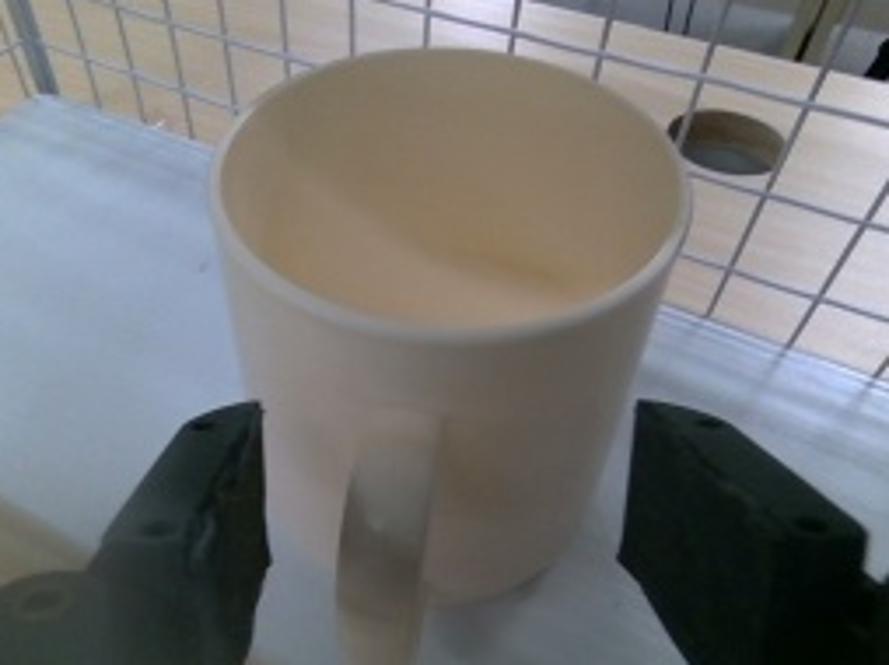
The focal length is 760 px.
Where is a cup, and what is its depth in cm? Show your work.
Location: (449, 194)
Opposite edges: (421, 52), (520, 582)
Span in the image = sqrt((520 - 421)^2 + (582 - 52)^2) = 539 px
True span ≈ 11.2 cm
Depth = focal length * true span / span in the image = 760 * 11.2 / 539 = 15.8 cm
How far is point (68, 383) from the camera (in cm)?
22.0
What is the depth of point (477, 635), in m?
0.171
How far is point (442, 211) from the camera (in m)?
0.178
